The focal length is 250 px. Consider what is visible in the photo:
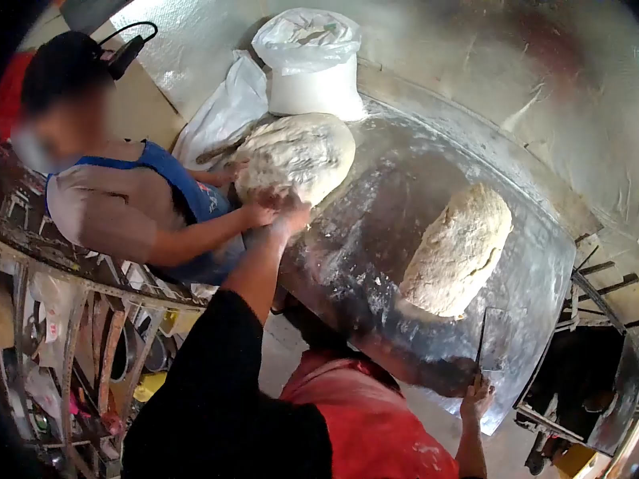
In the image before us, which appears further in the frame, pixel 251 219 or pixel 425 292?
pixel 251 219

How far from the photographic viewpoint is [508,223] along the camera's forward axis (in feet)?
1.76

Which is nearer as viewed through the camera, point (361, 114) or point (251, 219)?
point (251, 219)

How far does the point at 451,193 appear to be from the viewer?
0.70 metres

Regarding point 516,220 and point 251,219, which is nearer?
point 251,219

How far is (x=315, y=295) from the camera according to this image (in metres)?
0.67

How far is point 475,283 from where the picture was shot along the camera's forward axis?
0.51 m

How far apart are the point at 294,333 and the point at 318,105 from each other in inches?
44.14

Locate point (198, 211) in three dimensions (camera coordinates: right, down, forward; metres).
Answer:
(-0.286, -0.066, 0.527)

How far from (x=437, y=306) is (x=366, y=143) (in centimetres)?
59.8

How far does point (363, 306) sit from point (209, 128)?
0.81 meters

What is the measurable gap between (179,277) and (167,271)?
3.7cm

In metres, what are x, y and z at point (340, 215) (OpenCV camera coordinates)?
(0.063, -0.072, 0.730)

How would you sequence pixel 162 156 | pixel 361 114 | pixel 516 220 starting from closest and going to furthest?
pixel 162 156, pixel 516 220, pixel 361 114

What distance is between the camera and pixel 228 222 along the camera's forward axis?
535 mm

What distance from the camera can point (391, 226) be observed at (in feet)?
2.26

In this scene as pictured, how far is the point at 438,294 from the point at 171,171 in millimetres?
671

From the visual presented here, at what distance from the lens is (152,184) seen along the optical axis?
43.5cm

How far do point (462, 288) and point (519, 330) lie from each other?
0.31 m

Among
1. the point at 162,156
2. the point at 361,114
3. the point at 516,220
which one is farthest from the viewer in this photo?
the point at 361,114

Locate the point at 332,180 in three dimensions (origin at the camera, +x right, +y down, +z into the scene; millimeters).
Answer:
(39, -177, 718)

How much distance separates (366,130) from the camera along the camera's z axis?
835 millimetres

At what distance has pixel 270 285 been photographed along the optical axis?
1.284ft
